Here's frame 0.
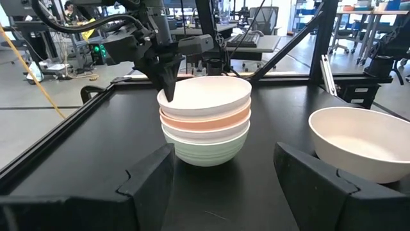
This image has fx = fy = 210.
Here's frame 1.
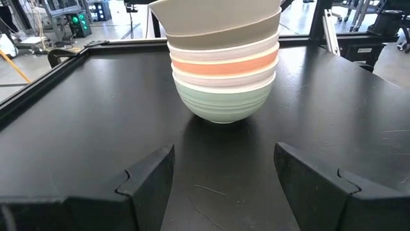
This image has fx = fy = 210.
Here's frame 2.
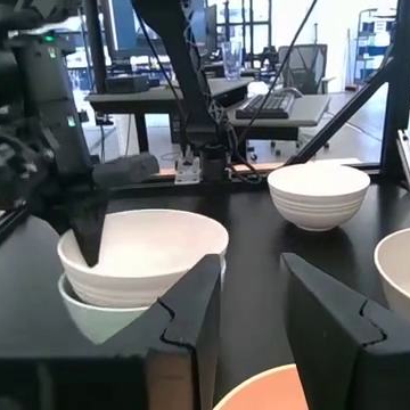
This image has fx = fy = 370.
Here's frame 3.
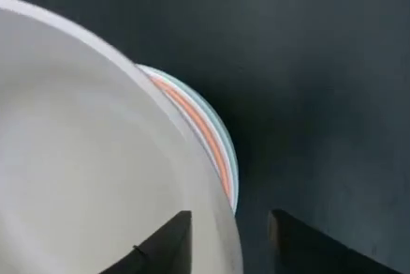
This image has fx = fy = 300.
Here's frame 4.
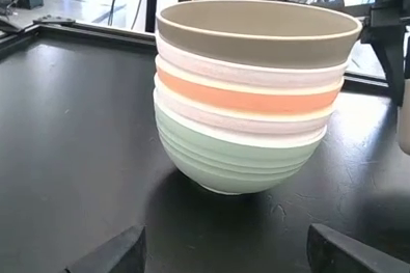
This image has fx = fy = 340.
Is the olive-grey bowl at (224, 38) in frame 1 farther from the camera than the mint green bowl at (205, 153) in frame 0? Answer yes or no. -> no
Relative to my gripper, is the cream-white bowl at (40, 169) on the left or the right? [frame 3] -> left
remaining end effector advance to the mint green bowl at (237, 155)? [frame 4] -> about 13 cm
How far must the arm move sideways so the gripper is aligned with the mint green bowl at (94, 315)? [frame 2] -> left 10 cm
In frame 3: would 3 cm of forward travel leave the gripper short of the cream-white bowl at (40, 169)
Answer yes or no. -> yes
